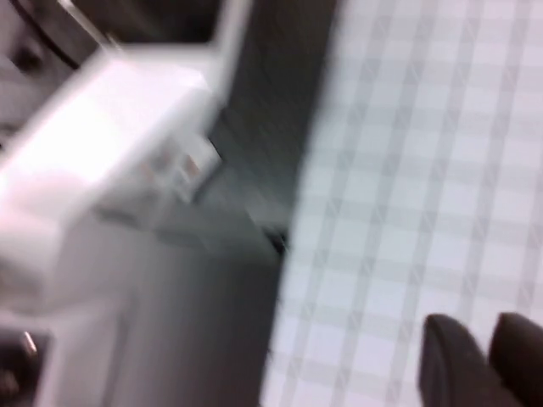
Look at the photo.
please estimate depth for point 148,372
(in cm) Estimated at 49.2 centimetres.
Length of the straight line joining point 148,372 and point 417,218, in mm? Somewhere around 288 millimetres.
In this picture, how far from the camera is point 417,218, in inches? Maybe 16.9 inches.
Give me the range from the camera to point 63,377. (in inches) Approximately 18.8 inches.
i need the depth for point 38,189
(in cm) About 54.6 centimetres.
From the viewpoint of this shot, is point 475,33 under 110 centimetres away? Yep
